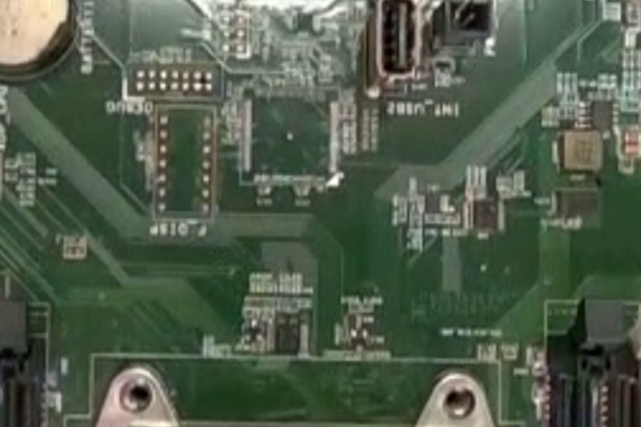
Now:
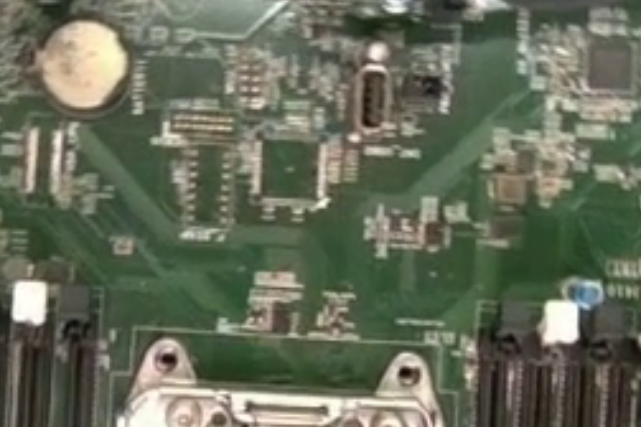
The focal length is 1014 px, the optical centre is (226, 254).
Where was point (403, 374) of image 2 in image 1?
[451, 403]
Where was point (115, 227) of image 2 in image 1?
[63, 222]
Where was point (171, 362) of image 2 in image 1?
[143, 398]
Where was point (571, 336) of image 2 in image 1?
out of view
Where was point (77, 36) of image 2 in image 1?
out of view
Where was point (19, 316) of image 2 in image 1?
out of view
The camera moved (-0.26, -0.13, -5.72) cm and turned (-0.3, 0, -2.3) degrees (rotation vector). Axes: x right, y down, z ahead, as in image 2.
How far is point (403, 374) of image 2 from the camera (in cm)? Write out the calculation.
In image 1: (451, 403)
Lens distortion: small
With the camera's turn undone = (451, 403) rotated by (0.3, 0, 2.3) degrees = (445, 406)
Parallax in x = 445 - 403 = 42 px
Pixels from centre = 445 - 226 = 219 px
Depth = (focal length * move right - pixels from centre * move ahead) / parallax = (1014 * (-0.26) - 219 * (-5.72)) / 42 = (-263.64 - (-1252.68)) / 42 = 989.04 / 42 = 23.5 cm
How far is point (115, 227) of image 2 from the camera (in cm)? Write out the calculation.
In image 1: (63, 222)
Lens distortion: small
With the camera's turn undone = (63, 222) rotated by (0.3, 0, 2.3) degrees = (64, 210)
Parallax in x = 64 - 115 = -51 px
Pixels from centre = 64 - 226 = -162 px
Depth = (focal length * move right - pixels from centre * move ahead) / parallax = (1014 * (-0.26) - (-162) * (-5.72)) / (-51) = (-263.64 - 926.64) / (-51) = -1190.28 / (-51) = 23.3 cm
